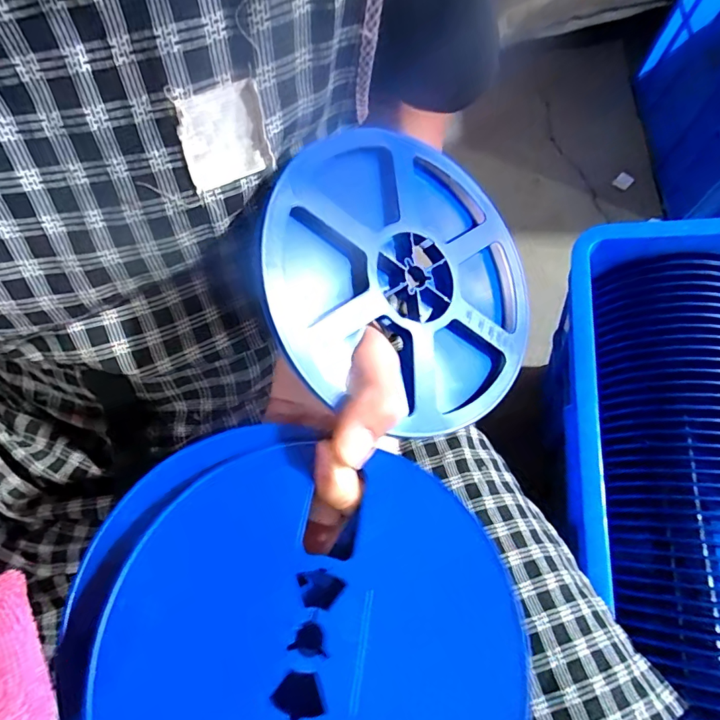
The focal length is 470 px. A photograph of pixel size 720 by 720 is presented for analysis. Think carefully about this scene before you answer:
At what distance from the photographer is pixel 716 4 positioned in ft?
2.948

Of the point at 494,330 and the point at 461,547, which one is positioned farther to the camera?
the point at 494,330

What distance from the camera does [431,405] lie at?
25.5 cm

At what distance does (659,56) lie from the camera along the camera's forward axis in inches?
42.49

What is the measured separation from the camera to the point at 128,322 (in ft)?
0.932

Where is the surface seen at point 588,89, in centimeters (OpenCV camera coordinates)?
(53.3, -63.0, 109.4)

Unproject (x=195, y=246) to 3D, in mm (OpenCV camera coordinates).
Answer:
(-86, -59, 245)

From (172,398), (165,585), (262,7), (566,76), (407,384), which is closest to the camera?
(262,7)

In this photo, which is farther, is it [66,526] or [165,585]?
[66,526]

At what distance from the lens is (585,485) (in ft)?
1.396

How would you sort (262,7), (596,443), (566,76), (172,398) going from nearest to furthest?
(262,7)
(172,398)
(596,443)
(566,76)

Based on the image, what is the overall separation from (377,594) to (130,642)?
10.4 centimetres

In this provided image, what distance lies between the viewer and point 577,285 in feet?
1.592

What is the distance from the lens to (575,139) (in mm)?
1092

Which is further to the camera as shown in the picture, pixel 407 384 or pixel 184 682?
pixel 407 384

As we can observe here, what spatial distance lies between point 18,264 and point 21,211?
0.027m

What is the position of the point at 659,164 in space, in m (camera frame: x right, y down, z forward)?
(0.698, -0.457, 1.095)

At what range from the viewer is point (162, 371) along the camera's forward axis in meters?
0.287

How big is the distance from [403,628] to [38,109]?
262 mm

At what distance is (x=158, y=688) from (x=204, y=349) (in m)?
0.173

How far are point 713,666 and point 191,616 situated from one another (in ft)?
1.505

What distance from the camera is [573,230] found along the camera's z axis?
43.14 inches
